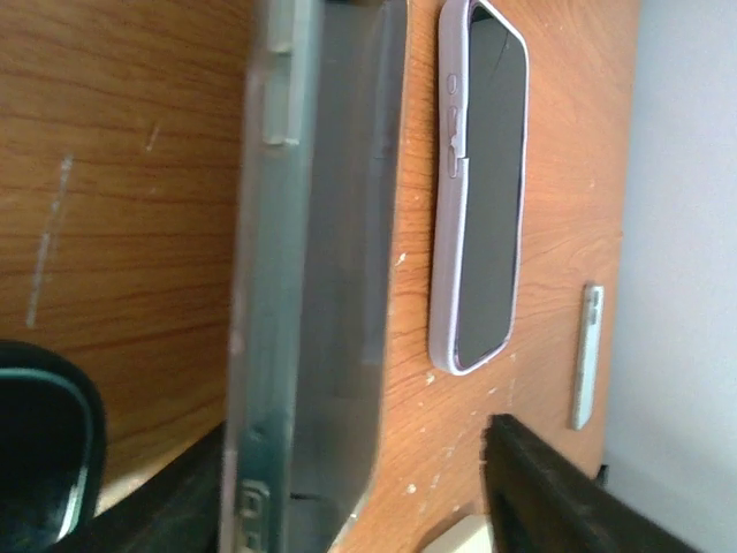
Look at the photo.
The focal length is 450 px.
What's the range from the camera to the point at (x=645, y=500) in cm? Format: JSON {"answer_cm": 66.1}
At what distance from the camera does the point at (x=243, y=493) appear in cm? Format: JSON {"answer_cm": 6.9}
Let me check the distance from the point at (x=243, y=493) to the point at (x=274, y=141). (Unit: cm) Format: JSON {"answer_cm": 5.4}
At what distance from the camera does the point at (x=586, y=113) appear in cm? Format: JSON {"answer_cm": 38.7}
I need to know which is nearer the camera, the point at (x=134, y=226) or the point at (x=645, y=212). Format: JSON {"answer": "point at (x=134, y=226)"}
How far does the camera sit from the point at (x=274, y=141) in cm? Format: JSON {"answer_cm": 6.6}
camera to the point at (x=270, y=501) distance pls
(Unit: cm) Format: JSON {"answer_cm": 7.0}
